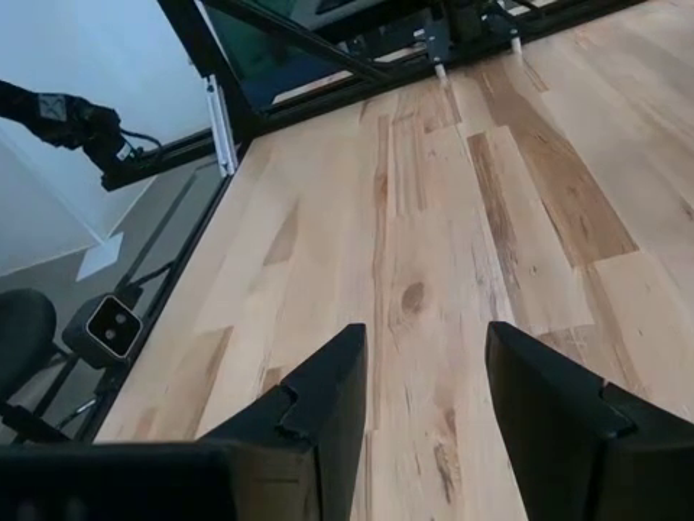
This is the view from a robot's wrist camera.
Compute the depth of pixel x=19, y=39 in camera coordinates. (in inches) About 89.4 inches.
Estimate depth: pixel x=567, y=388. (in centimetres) That's 7.0 centimetres.
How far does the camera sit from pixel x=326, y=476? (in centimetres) Approximately 6.6 centimetres.
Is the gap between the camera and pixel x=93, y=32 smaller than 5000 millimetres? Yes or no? Yes
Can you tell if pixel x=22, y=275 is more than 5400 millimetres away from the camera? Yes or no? No
